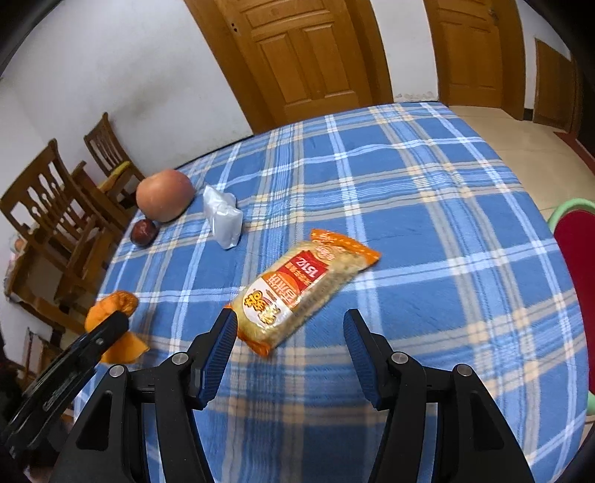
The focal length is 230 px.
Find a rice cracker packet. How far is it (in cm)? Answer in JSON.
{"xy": [300, 282], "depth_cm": 13.3}
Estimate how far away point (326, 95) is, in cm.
133.7
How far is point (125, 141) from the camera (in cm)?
130.0
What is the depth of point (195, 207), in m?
0.262
